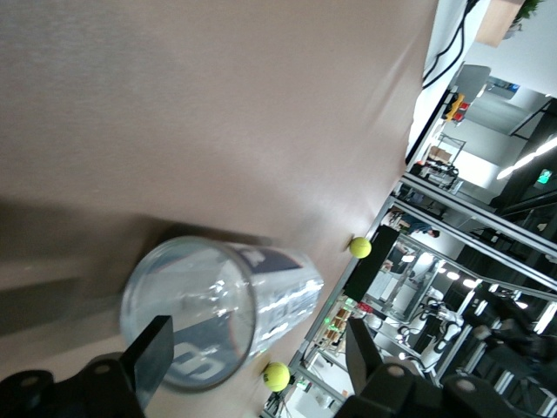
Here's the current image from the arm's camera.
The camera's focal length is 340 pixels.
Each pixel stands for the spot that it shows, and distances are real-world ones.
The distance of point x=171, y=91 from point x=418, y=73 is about 23.5 in.
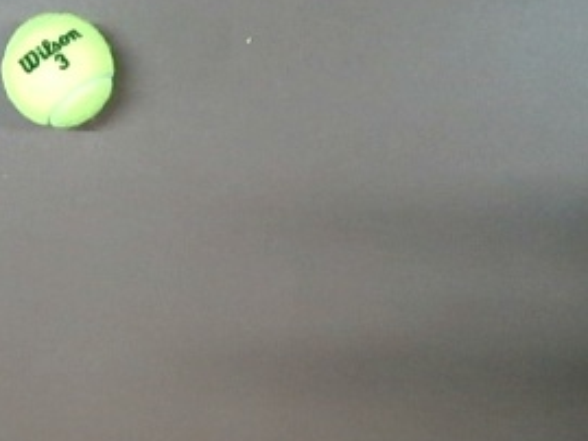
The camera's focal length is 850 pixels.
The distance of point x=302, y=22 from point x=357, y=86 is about 2.2 in.
